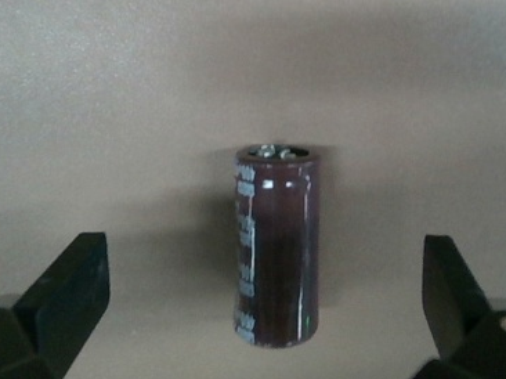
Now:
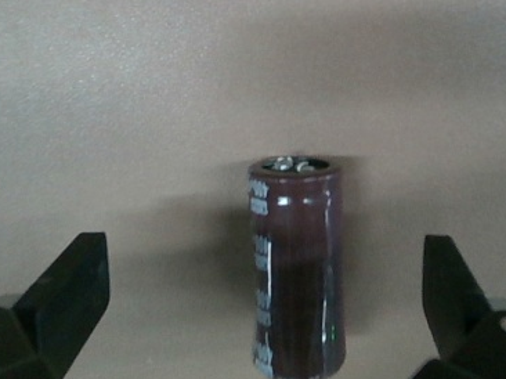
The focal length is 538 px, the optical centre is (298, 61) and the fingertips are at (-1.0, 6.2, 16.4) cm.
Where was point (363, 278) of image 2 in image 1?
[334, 256]
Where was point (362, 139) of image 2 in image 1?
[339, 129]
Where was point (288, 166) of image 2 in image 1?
[271, 153]
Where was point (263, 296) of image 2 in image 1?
[247, 270]
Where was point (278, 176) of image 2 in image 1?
[264, 162]
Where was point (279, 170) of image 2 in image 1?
[264, 157]
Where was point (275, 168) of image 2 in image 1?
[260, 154]
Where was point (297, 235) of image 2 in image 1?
[280, 216]
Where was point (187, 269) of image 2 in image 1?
[172, 245]
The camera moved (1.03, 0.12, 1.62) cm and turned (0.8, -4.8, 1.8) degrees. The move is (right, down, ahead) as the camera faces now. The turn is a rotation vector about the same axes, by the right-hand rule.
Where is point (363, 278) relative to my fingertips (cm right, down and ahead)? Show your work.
Same point in image 1: (334, 256)
Lens distortion: small
Without the rotation = (334, 256) rotated by (-0.8, 4.8, -1.8) degrees = (386, 265)
Parallax in x = 386 − 363 = 23 px
Pixels from centre = 386 − 298 = 88 px
Depth = (focal length × move right − pixels from centre × move ahead) / parallax = (538 × 1.03 − 88 × 1.62) / 23 = (554.14 − 142.56) / 23 = 411.58 / 23 = 17.9 cm
Right of the camera = (x − centre x) × depth / focal length = (363 − 298) × 17.9 / 538 = 2.2 cm
Down from the camera = (y − centre y) × depth / focal length = (278 − 61) × 17.9 / 538 = 7.2 cm
From the fingertips = (right, down, depth) − fingertips = (2.2, 7.2, 17.9) − (-1.0, 6.2, 16.4) = (3.2, 1.0, 1.5) cm
If I closed now, would that point be between the fingertips? maybe
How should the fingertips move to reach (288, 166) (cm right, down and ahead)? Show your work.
Same point in image 1: (271, 153)
Lens distortion: small
Without the rotation = (271, 153) rotated by (-0.8, 4.8, -1.8) degrees = (319, 161)
Parallax in x = 319 − 288 = 31 px
Pixels from centre = 319 − 298 = 21 px
Depth = (focal length × move right − pixels from centre × move ahead) / parallax = (538 × 1.03 − 21 × 1.62) / 31 = (554.14 − 34.02) / 31 = 520.12 / 31 = 16.8 cm
Right of the camera = (x − centre x) × depth / focal length = (288 − 298) × 16.8 / 538 = -0.3 cm
Down from the camera = (y − centre y) × depth / focal length = (166 − 61) × 16.8 / 538 = 3.3 cm
From the fingertips = (right, down, depth) − fingertips = (-0.3, 3.3, 16.8) − (-1.0, 6.2, 16.4) = (0.7, -2.9, 0.4) cm
If I closed now, would that point be between the fingertips? no
